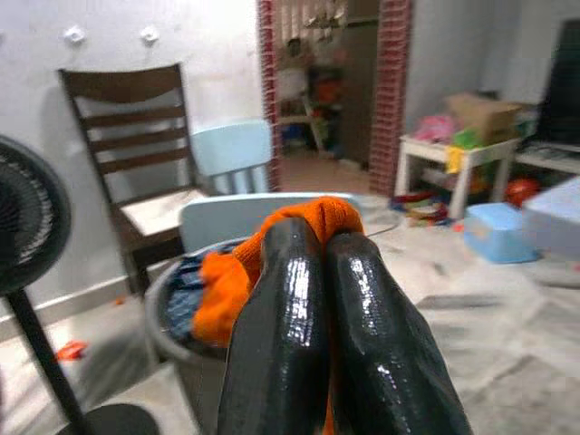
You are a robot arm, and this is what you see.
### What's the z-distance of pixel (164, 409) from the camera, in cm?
101.9 cm

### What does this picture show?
It shows a black gripper holding an orange cloth beside a tub of fabric in a lived-in room with chairs, a fan and a cluttered white table.

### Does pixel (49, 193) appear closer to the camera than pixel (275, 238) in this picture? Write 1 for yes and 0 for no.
0

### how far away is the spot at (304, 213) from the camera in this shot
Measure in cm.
9.2 cm

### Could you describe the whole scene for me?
This is a room in a home with a pale floor, where a black two-fingered gripper holds an orange cloth by a grey tub with more fabric in it. A dark wooden chair, light blue plastic chairs and a black fan stand nearby. Behind them, a doorway with a red patterned frame leads to another room, and a white table on the right holds a cardboard box and other colourful items.

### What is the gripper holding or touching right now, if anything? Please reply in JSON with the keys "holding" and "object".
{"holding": true, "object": "orange cloth"}

